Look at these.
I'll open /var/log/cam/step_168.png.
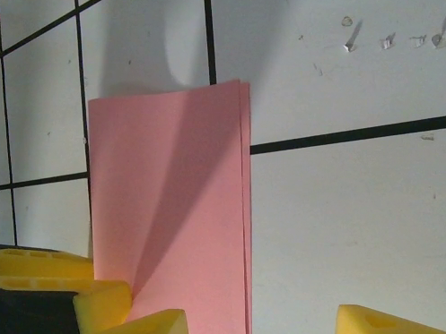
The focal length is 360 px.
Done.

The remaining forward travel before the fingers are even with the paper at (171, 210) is 3 inches.
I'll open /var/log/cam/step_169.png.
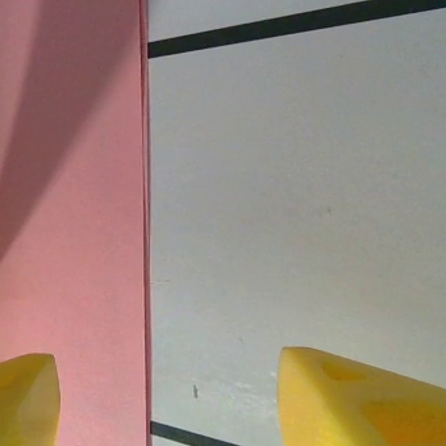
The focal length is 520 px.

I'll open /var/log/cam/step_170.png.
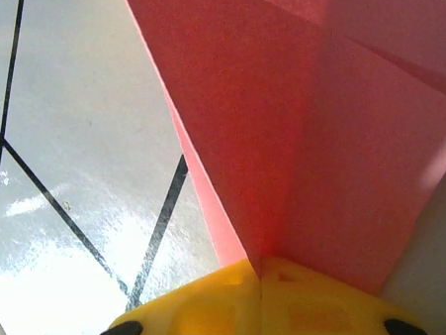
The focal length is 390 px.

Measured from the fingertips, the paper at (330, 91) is 2 inches away.
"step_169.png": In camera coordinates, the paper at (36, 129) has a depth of 6 inches.
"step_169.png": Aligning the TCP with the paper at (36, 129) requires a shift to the left.
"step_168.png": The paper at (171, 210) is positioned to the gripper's left.
